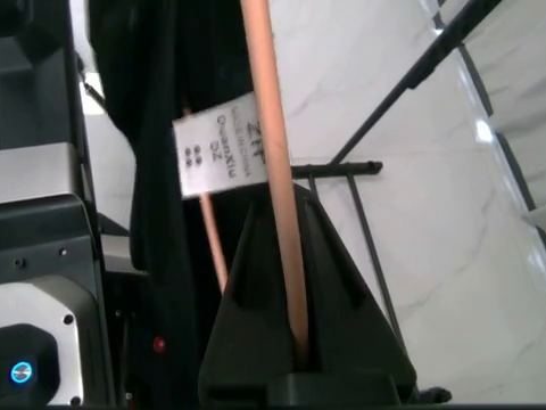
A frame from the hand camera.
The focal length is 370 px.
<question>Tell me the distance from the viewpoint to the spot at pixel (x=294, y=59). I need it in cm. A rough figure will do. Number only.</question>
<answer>135</answer>
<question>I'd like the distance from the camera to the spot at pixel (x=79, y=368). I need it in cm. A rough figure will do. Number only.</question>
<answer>27</answer>
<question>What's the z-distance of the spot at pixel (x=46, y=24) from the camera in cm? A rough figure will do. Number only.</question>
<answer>33</answer>
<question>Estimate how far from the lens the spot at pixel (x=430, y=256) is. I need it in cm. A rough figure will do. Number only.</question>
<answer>123</answer>
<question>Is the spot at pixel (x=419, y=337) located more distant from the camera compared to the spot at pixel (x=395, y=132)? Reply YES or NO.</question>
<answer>NO</answer>
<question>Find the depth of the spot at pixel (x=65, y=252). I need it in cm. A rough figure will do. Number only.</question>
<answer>30</answer>
